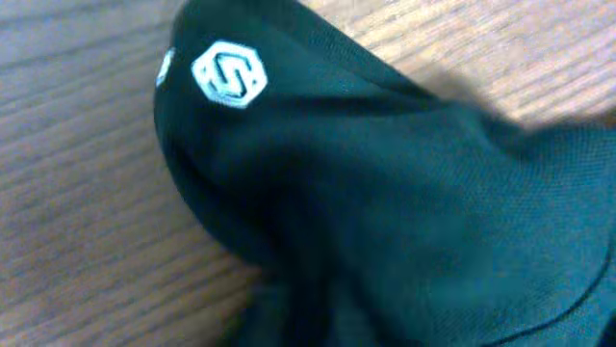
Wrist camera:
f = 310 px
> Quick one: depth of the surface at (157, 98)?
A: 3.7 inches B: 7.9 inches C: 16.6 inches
A
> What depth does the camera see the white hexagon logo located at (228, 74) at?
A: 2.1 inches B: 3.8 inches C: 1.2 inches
B
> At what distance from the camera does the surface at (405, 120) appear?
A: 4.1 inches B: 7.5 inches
A
